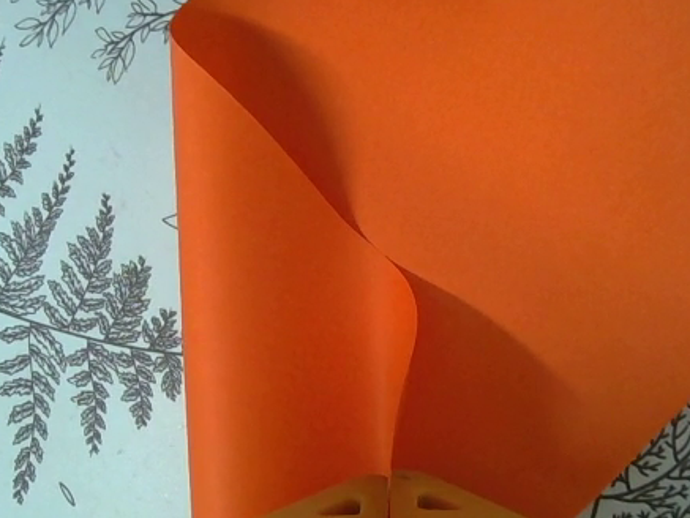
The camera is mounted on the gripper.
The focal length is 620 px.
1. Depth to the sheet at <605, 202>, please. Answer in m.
0.085 metres.
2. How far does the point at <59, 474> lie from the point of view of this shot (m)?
0.120 metres.
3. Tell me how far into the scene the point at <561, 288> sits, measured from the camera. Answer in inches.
3.4 inches.
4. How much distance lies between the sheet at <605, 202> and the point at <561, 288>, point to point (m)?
0.013 metres.
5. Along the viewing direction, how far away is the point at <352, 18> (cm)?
10.2 centimetres.
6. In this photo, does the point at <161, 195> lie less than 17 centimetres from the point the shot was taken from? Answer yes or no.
Yes.
